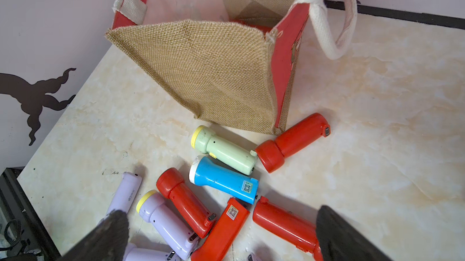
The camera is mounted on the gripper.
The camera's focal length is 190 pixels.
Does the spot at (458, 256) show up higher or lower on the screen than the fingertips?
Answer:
lower
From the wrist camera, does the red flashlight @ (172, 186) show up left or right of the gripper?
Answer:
left
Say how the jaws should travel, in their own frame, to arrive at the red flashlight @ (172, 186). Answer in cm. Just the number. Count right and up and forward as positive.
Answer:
(-9.0, -17.9, 18.8)
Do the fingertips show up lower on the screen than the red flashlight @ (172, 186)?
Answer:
yes
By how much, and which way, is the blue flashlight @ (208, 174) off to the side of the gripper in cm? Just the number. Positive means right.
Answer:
-2.4
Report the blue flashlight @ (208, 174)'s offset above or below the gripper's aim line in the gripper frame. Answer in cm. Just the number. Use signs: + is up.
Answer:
-15.1
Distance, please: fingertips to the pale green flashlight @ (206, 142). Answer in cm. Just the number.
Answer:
25.7
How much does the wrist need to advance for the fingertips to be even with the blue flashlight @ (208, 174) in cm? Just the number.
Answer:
18.6
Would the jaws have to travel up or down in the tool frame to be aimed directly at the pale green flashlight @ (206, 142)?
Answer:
down
